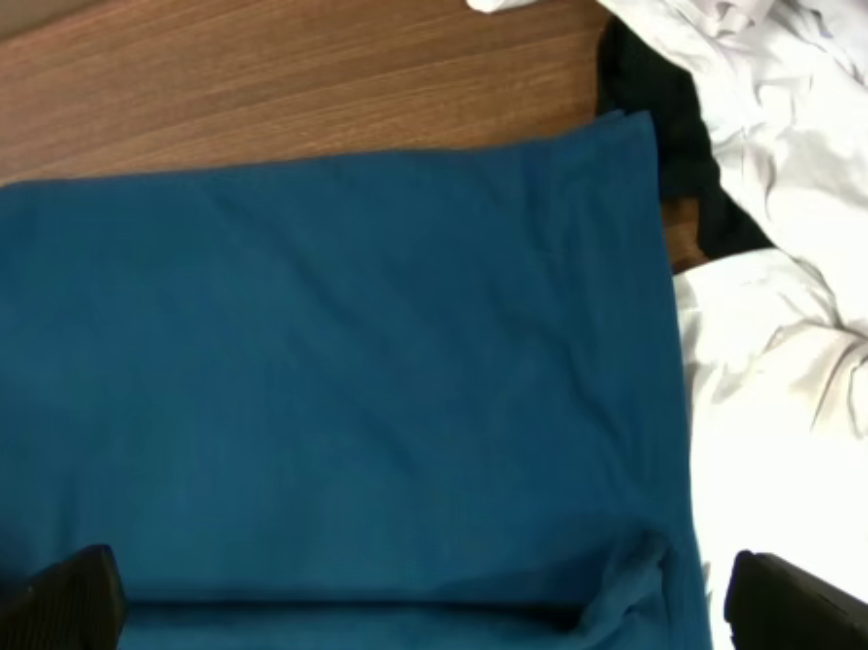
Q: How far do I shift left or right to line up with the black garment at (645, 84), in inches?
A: Around 4.2 inches to the right.
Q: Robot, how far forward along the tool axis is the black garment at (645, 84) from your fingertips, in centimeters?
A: 28.1 centimeters ahead.
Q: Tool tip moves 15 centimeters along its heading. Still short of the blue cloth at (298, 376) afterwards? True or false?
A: true
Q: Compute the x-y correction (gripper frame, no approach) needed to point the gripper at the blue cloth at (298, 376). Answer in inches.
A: The sideways and vertical offset from the gripper's axis to the blue cloth at (298, 376) is 3.2 inches to the left and 3.7 inches down.
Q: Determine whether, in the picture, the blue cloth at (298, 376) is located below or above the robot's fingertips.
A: In the picture, the blue cloth at (298, 376) is above the robot's fingertips.
